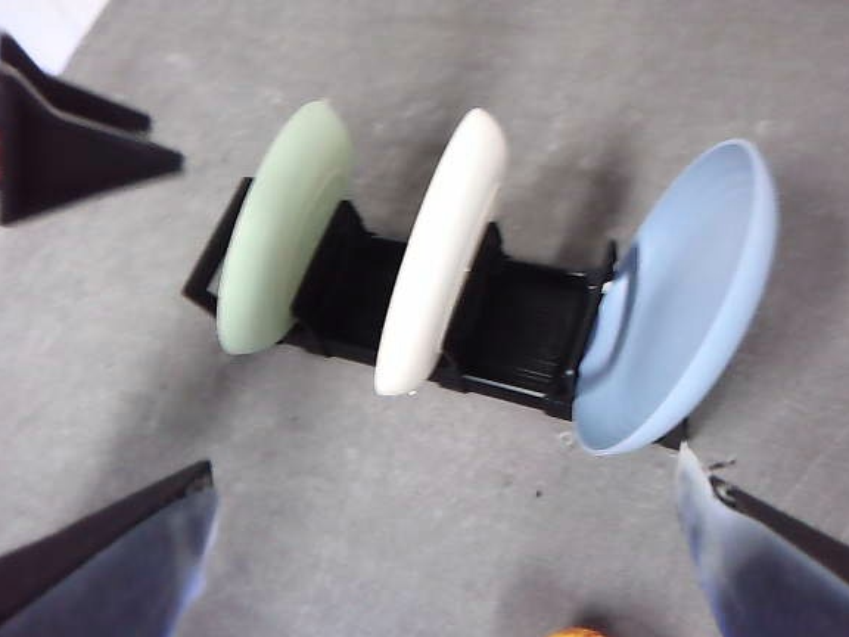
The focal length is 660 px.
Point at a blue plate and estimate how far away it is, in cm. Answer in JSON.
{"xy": [680, 303], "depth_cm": 40.8}
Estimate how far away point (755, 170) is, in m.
0.34
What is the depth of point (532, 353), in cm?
51.0
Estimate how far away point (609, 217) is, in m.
0.55
